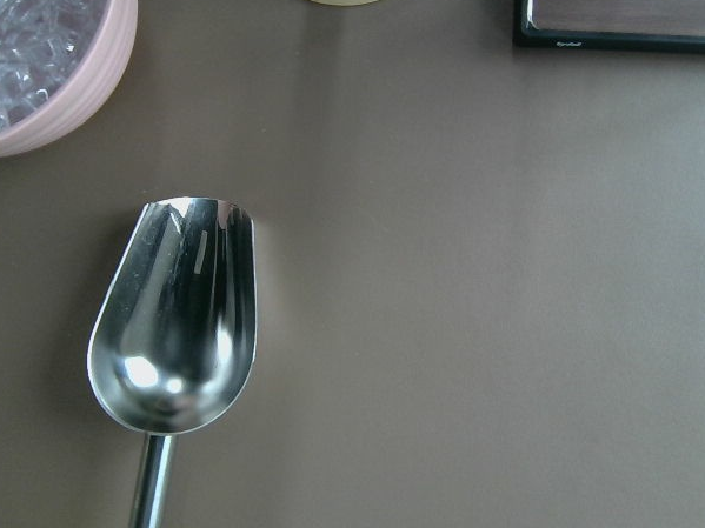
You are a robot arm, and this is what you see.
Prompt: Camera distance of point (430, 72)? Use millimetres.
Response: 364 millimetres.

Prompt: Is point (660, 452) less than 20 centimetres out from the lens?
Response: No.

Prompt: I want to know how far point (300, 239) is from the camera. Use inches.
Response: 14.3 inches.

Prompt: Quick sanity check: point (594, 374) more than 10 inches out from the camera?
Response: Yes.

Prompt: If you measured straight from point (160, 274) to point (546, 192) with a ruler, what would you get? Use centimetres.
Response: 25.5 centimetres.

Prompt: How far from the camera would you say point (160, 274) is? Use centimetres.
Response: 34.3 centimetres.

